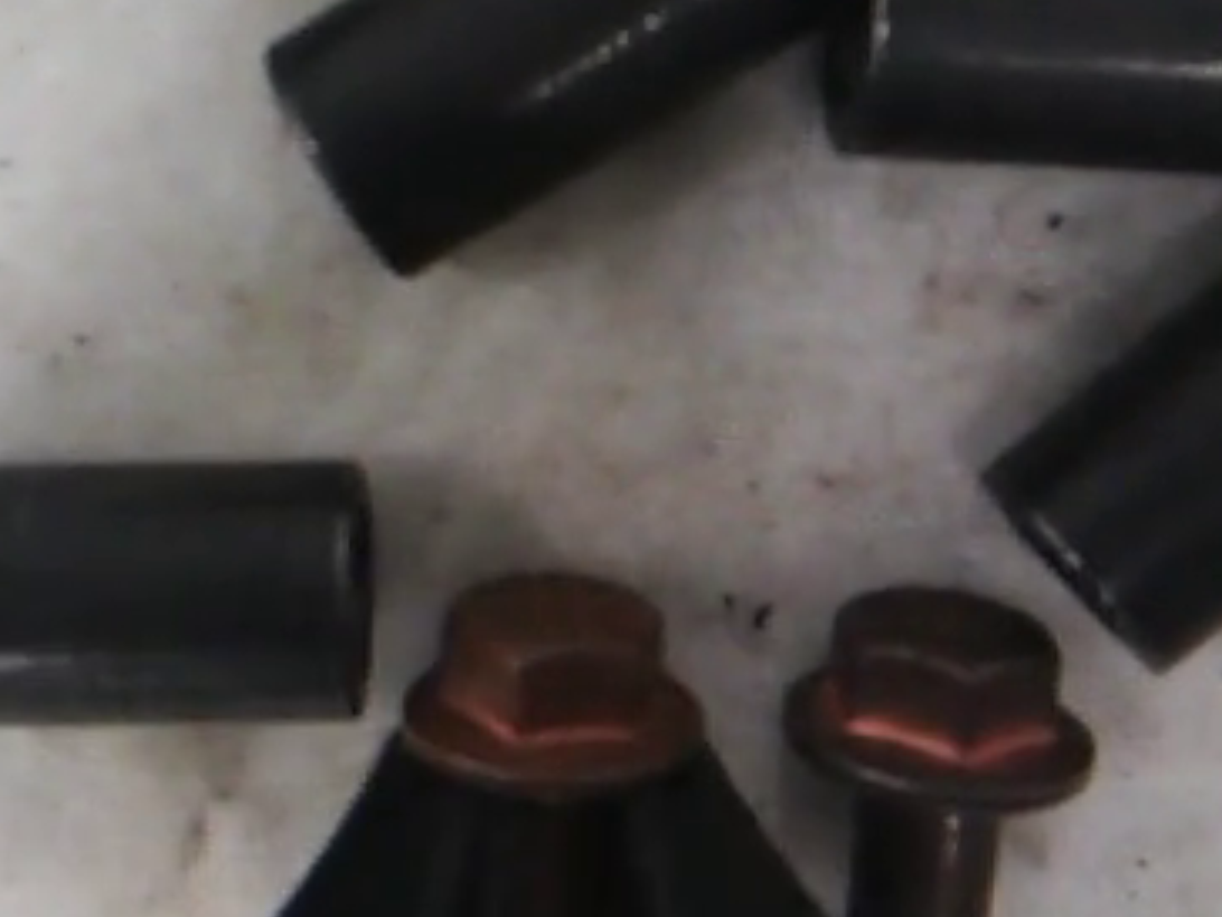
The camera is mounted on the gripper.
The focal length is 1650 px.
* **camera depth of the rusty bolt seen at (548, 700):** 0.105 m
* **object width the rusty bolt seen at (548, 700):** 0.018 m
